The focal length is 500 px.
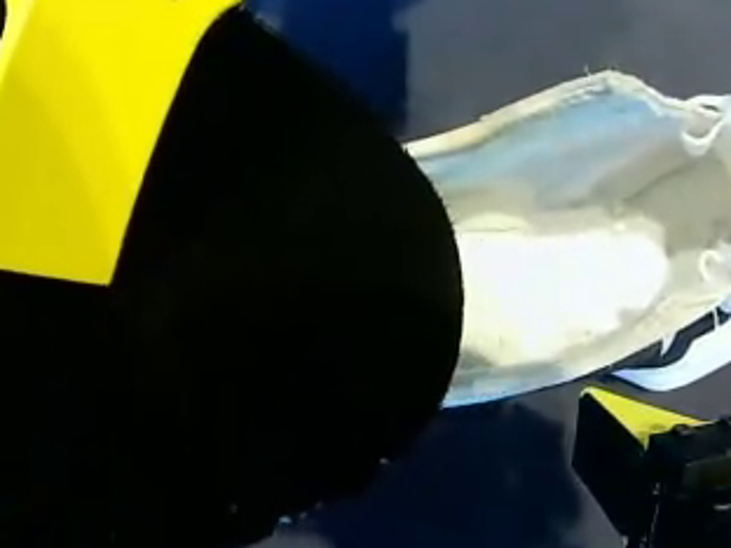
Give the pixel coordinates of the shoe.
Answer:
(673,230)

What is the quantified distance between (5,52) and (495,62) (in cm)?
23.7

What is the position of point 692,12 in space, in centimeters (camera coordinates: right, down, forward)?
(19.9, -15.5, 22.1)

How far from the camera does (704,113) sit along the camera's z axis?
0.347ft

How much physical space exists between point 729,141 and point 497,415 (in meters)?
0.141

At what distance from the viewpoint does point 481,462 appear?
197mm

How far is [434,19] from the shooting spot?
9.39 inches

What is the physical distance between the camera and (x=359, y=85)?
0.236 metres

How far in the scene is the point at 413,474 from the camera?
20.0 centimetres

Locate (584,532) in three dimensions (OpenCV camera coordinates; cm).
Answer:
(9.4, 11.9, 18.4)

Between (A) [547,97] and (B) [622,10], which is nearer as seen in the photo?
(A) [547,97]

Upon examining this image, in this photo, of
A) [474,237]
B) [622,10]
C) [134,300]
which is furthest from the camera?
[622,10]

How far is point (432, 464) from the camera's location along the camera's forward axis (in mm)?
200

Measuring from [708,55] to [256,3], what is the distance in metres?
0.272

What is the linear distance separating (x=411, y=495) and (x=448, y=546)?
0.030 m

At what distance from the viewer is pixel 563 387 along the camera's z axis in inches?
7.81

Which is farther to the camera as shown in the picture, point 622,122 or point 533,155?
point 533,155

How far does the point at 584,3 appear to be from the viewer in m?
0.230
